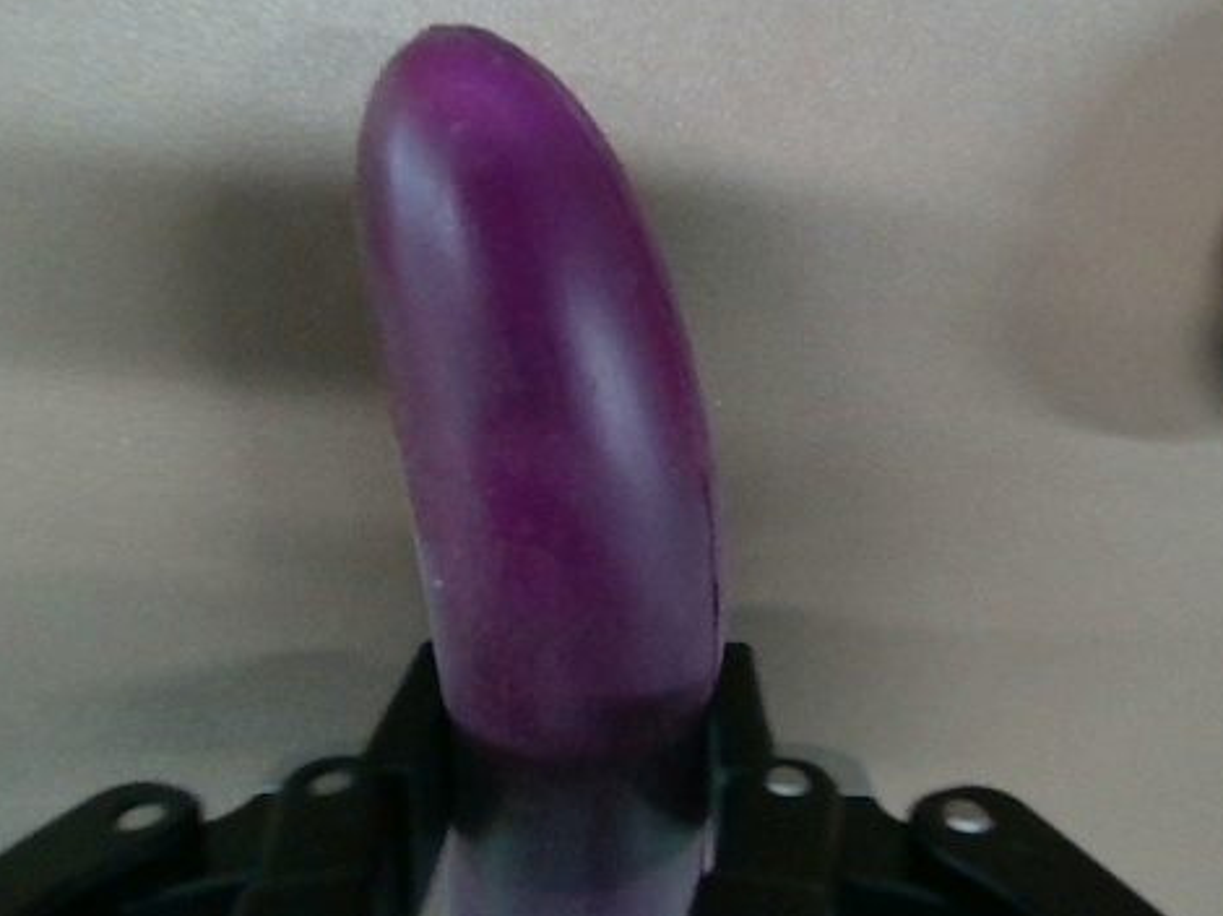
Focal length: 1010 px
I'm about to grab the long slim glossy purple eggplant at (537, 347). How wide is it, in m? About 0.035 metres.
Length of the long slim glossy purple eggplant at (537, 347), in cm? About 8.7 centimetres.
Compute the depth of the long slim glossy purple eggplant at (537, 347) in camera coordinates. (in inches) About 4.2 inches.
